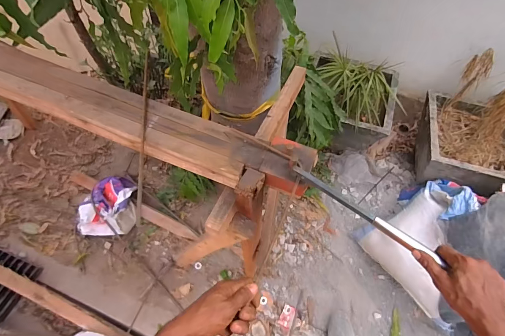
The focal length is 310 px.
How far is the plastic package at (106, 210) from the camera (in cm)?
149.5
